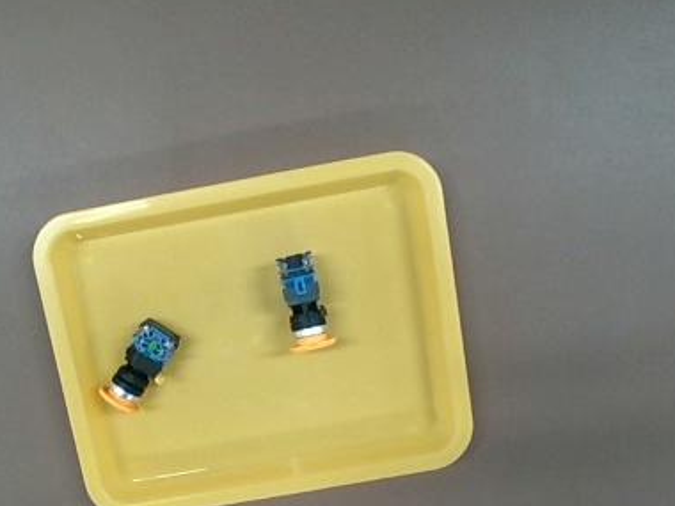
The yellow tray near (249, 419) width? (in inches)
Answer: 13
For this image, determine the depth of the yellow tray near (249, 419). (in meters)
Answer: 0.60
